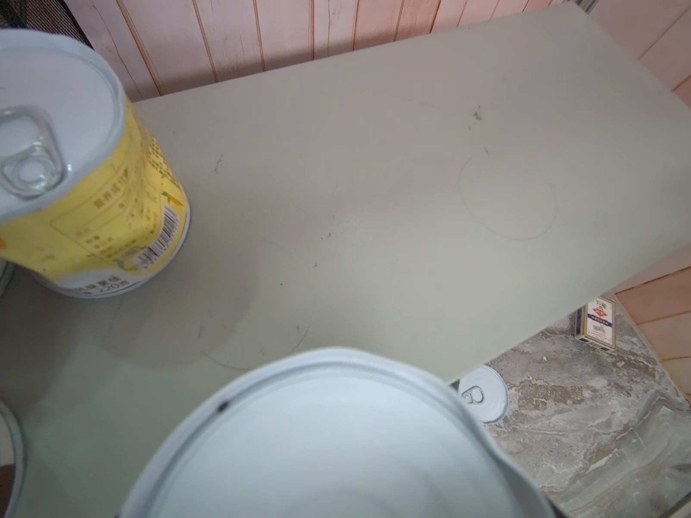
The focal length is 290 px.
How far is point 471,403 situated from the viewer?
1.350 ft

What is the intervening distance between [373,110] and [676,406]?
27.90 inches

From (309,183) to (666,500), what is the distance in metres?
0.697

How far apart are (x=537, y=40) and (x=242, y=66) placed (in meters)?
0.349

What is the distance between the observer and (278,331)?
0.442 feet

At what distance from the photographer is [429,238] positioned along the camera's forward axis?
163mm

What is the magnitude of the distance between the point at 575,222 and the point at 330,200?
0.149 meters

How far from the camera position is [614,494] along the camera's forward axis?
443 millimetres

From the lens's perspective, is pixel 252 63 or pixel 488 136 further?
pixel 252 63

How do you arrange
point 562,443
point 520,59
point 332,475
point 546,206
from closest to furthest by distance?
point 332,475 < point 546,206 < point 520,59 < point 562,443

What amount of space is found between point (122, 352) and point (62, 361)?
0.023 meters

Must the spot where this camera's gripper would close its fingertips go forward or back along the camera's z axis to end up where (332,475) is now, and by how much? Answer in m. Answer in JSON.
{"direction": "back", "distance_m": 0.025}

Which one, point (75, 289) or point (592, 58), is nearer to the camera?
point (75, 289)

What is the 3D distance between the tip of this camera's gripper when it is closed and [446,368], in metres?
0.068

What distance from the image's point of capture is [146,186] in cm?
12.3

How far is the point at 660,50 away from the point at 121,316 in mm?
759

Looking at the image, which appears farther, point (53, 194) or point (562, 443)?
point (562, 443)

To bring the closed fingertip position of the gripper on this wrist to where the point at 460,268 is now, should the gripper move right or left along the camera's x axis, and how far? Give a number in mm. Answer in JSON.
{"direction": "right", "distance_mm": 65}

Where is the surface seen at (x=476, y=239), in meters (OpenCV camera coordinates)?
(0.074, -0.010, 0.167)

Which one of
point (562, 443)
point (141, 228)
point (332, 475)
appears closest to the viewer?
point (332, 475)

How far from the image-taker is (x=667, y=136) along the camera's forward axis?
220 mm

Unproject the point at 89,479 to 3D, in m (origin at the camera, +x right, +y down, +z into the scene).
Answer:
(-0.097, 0.078, 0.105)

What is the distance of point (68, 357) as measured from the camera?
120mm

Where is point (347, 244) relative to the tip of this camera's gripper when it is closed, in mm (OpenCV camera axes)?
(5, -60, 63)

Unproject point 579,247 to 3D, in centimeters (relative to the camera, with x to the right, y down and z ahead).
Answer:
(13.6, -0.6, 17.4)

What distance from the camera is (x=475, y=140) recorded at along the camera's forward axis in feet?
0.645

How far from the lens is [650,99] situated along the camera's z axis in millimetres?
234
